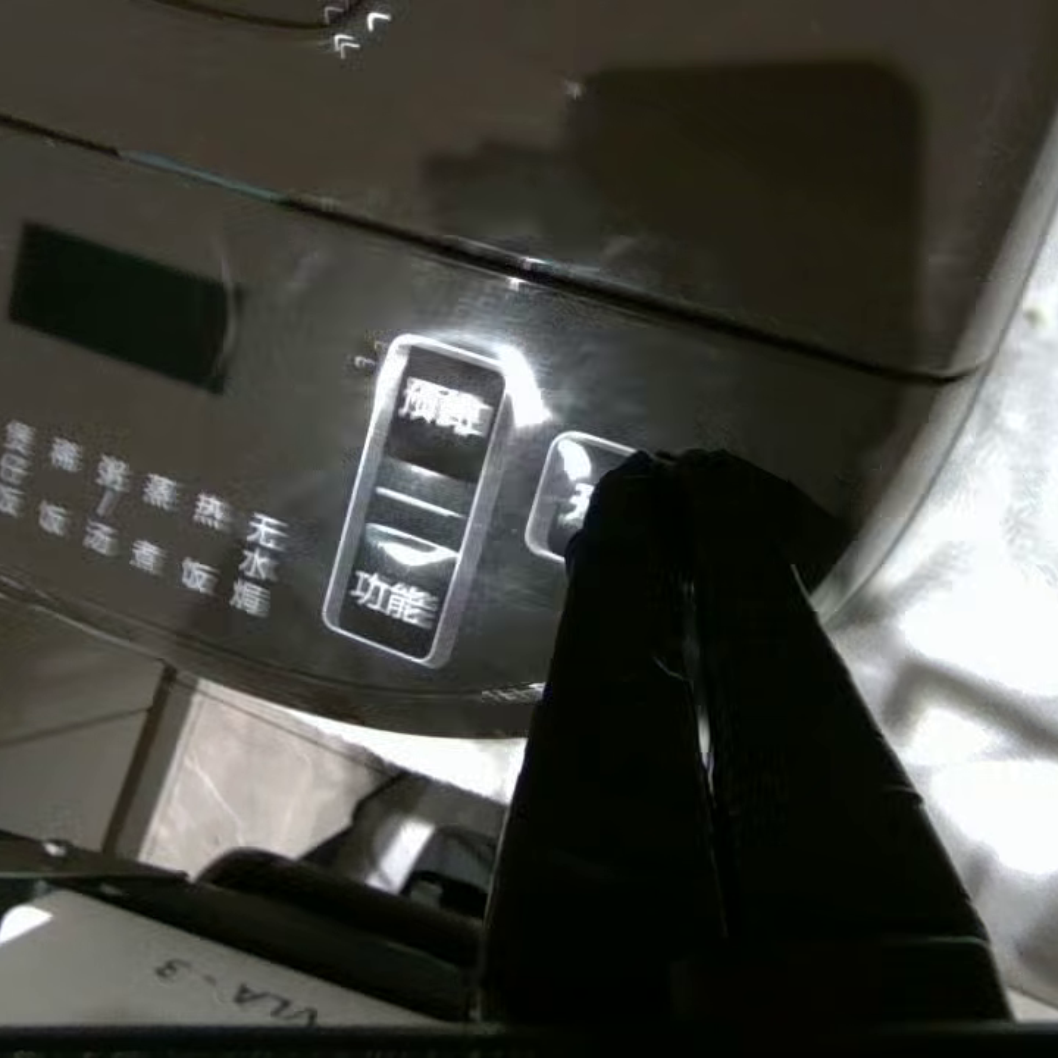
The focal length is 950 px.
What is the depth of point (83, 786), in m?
1.110
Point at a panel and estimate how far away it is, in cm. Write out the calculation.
Location: (100, 309)
Opposite edges: (165, 657), (296, 209)
Span in the image = sqrt((296 - 165)^2 + (657 - 209)^2) = 467 px
Actual span: about 8.4 cm
Depth = focal length * actual span / span in the image = 950 * 8.4 / 467 = 17.1 cm
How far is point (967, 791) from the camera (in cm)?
30.9
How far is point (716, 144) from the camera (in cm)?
14.4
